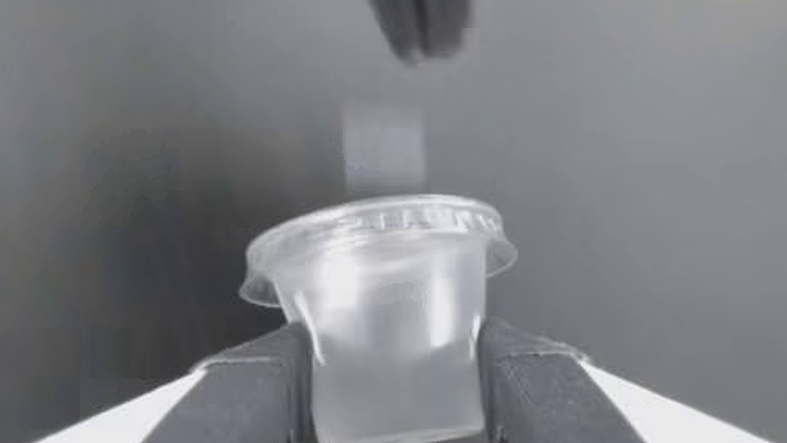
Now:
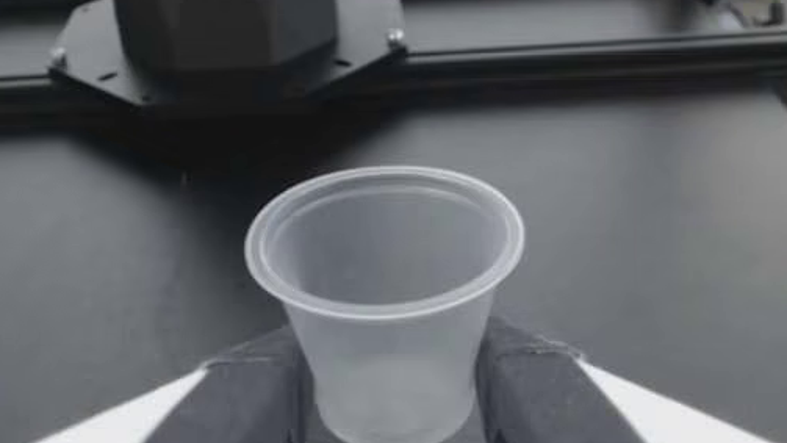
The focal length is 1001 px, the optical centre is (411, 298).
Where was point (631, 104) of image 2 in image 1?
out of view
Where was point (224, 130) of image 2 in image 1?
out of view
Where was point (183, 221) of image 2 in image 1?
out of view
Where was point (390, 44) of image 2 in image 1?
out of view
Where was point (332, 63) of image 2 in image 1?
out of view
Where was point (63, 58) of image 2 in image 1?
out of view
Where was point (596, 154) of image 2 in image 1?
out of view
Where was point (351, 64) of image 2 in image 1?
out of view
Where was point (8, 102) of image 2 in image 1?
out of view
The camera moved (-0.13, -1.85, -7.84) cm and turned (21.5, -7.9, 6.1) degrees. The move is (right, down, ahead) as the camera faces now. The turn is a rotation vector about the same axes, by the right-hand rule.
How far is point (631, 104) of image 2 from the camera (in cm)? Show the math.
Same point in image 1: out of view, so can't triangulate
Estimated depth ≈ 53.7 cm
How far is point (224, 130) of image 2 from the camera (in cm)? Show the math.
Same point in image 1: out of view, so can't triangulate
Estimated depth ≈ 53.0 cm
